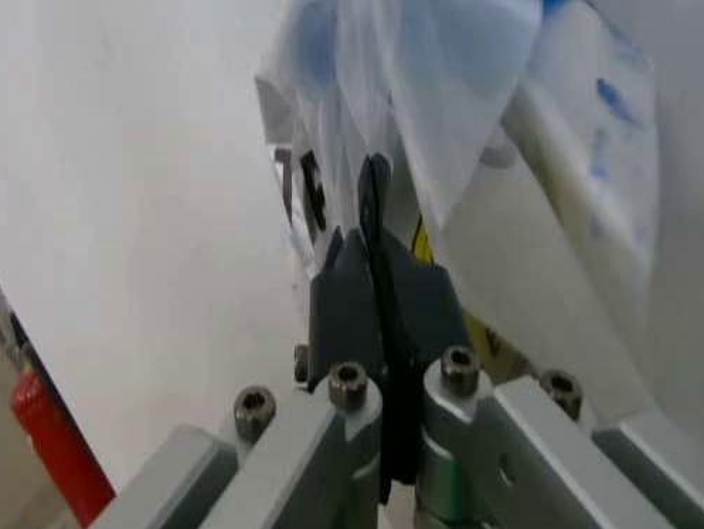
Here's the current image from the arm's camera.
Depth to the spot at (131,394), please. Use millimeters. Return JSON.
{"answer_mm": 637}

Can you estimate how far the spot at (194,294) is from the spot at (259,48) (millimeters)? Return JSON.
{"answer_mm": 230}

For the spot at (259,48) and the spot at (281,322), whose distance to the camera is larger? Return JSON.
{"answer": "spot at (281,322)"}

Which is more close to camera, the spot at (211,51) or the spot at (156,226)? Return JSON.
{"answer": "spot at (211,51)"}

